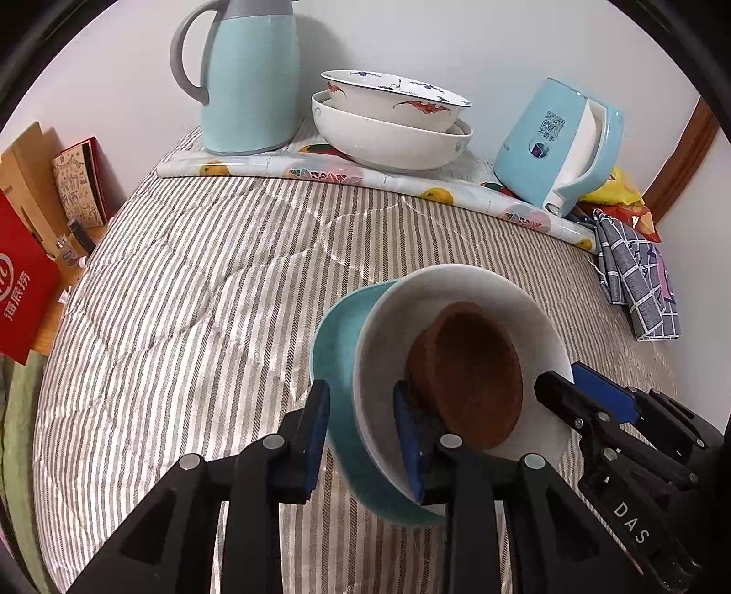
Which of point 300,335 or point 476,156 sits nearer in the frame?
point 300,335

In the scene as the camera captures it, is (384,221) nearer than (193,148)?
Yes

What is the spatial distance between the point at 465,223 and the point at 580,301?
0.574ft

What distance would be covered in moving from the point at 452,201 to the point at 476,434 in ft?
0.814

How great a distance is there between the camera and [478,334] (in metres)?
0.134

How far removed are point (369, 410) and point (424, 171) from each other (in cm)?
29.8

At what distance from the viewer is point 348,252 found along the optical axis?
23.2cm

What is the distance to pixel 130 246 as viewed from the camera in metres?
0.199

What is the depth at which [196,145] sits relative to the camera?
0.291m

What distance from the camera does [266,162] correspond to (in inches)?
9.81

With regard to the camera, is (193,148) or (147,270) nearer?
(147,270)

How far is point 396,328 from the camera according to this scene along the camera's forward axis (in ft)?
0.424

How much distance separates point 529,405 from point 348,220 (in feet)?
0.689

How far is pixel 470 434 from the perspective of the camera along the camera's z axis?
116 millimetres

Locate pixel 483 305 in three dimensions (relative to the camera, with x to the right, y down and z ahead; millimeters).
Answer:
(66, -6, 143)

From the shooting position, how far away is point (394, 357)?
12.9cm

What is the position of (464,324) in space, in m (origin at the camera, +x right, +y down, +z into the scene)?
(0.050, 0.003, 0.130)
